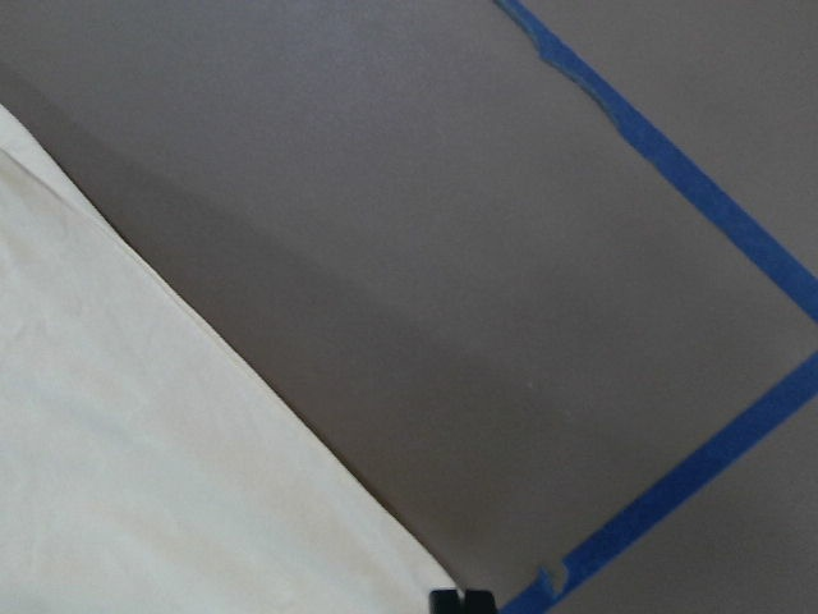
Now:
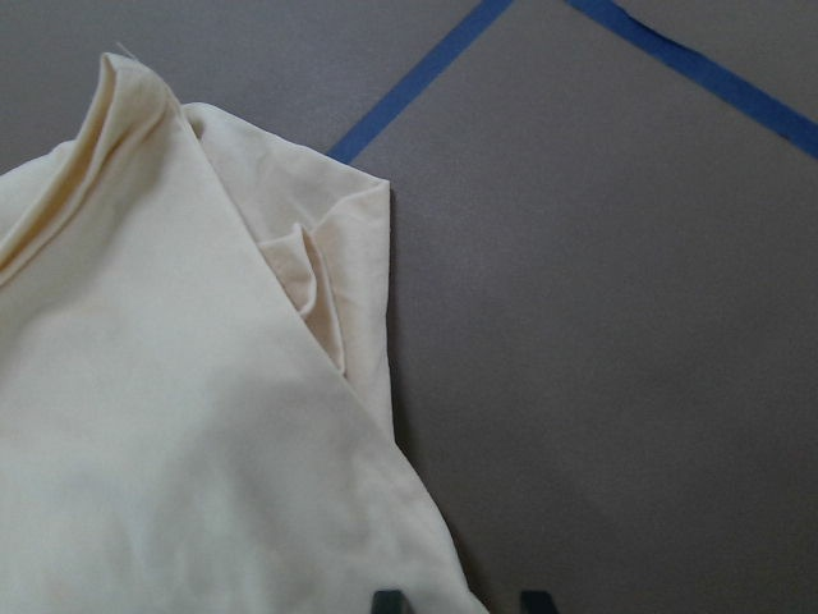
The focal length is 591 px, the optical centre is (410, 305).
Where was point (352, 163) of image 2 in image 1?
out of view
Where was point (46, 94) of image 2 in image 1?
out of view
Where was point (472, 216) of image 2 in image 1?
out of view
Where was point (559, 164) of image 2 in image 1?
out of view
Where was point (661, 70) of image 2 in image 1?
out of view
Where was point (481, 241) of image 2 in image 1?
out of view
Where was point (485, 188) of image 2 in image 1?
out of view
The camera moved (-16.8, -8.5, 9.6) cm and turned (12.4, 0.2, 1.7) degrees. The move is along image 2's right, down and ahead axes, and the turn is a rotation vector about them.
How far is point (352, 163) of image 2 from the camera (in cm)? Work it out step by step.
Same point in image 1: out of view, so can't triangulate
Estimated depth ≈ 22.1 cm
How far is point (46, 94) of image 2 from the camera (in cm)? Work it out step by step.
Same point in image 1: out of view, so can't triangulate
Estimated depth ≈ 26.8 cm
